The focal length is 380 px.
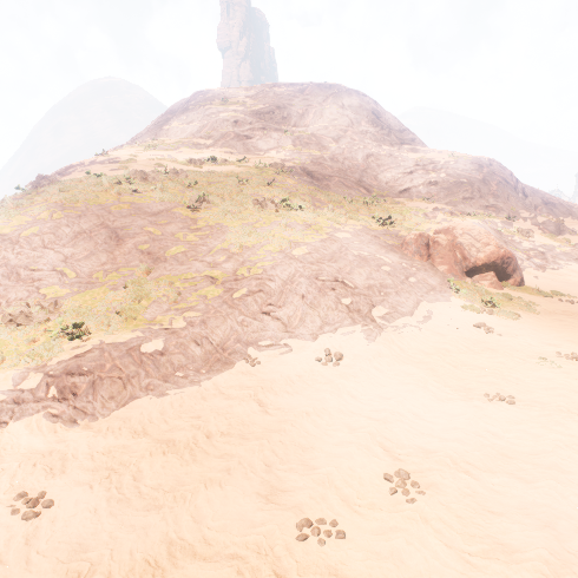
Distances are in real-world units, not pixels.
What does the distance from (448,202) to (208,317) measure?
2725cm

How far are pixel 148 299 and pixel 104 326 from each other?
1614mm

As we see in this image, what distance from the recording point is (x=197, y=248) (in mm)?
13223

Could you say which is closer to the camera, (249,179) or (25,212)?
(25,212)

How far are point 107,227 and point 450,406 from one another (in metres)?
12.1

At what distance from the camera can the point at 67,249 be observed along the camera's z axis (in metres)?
12.2

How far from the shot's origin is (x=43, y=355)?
836 centimetres

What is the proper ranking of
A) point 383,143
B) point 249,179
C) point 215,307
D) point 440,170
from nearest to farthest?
1. point 215,307
2. point 249,179
3. point 440,170
4. point 383,143

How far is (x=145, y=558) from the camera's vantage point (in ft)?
14.2

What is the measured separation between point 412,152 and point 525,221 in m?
17.0

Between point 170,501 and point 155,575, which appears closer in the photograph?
point 155,575

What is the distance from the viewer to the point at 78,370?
8.09 meters

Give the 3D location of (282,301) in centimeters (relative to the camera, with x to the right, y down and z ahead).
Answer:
(-17, 38, 1130)

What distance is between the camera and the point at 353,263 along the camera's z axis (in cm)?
1369

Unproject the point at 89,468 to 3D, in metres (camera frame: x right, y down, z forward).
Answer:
(-3.16, 2.86, 6.02)

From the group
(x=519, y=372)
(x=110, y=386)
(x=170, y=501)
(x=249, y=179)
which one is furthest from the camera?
(x=249, y=179)

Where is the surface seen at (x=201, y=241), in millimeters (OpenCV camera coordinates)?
(-3109, -1687, 13730)

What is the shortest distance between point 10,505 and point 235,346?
5530 millimetres

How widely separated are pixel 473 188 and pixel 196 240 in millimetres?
28848

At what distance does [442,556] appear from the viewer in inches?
160

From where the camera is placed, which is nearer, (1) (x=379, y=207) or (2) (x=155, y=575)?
(2) (x=155, y=575)

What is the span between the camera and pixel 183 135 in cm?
4054

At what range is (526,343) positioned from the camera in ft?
35.1
